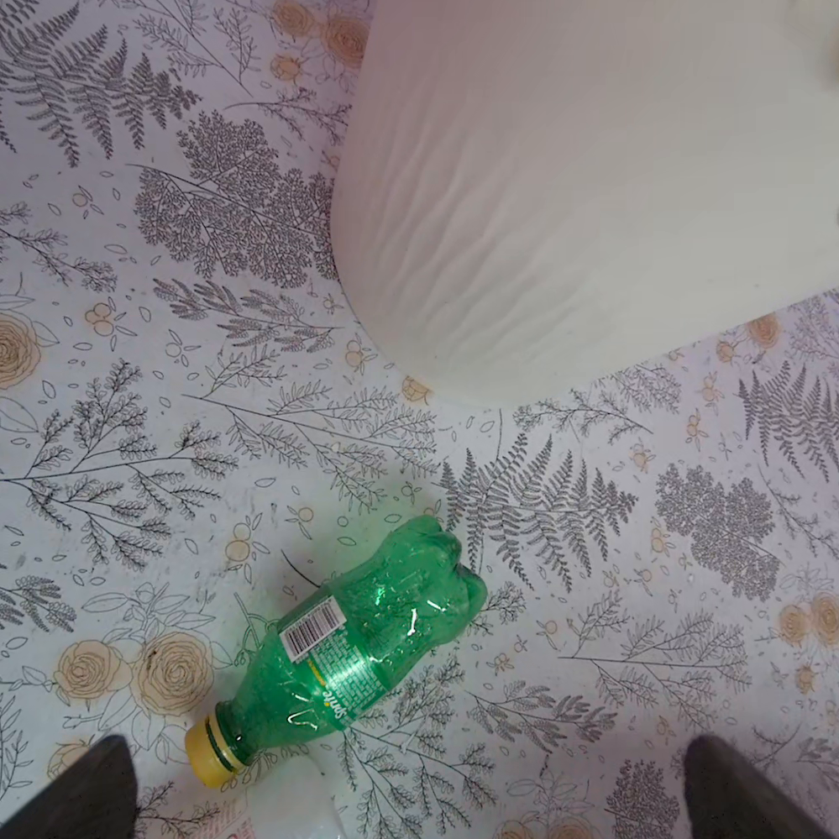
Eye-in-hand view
In this image, is the green bottle at (340, 652) narrower than 10 centimeters?
Yep

Tell me how long the green bottle at (340, 652) is, end to end.
15.7 centimeters

Estimate depth: the green bottle at (340, 652).
26.9 centimeters

